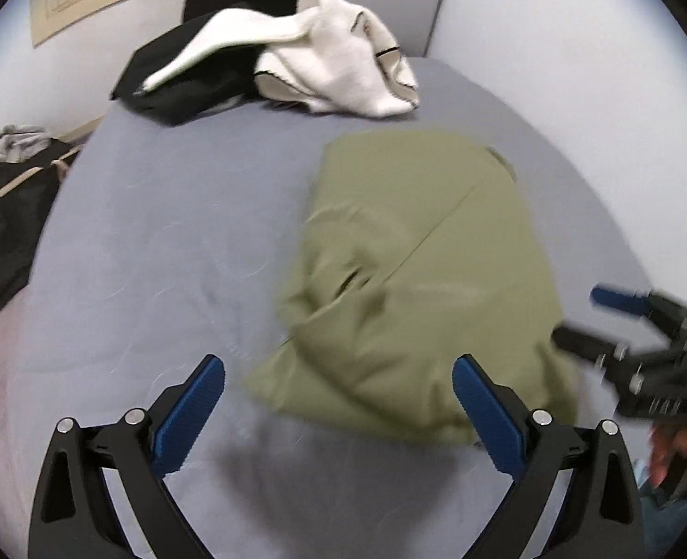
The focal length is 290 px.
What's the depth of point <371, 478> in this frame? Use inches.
Point <371, 478> is at a depth of 6.9 in.
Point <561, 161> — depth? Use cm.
Relative to the camera, point <561, 161> sits at a depth of 51.6 cm.
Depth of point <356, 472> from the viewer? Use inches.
In camera coordinates, point <356, 472> has a depth of 6.9 in.
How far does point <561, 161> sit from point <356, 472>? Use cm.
Going straight from point <356, 472> to point <561, 161> covers 77.9 cm.
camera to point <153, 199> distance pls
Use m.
From the viewpoint of this photo, point <153, 199> is 0.271 m away.
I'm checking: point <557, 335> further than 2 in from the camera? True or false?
true
